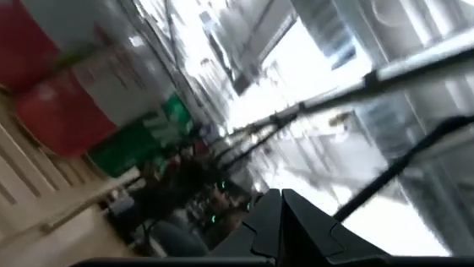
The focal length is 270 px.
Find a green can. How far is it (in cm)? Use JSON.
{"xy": [131, 148], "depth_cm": 29.9}
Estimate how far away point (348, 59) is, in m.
2.624
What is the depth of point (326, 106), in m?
2.677
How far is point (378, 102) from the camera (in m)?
2.597
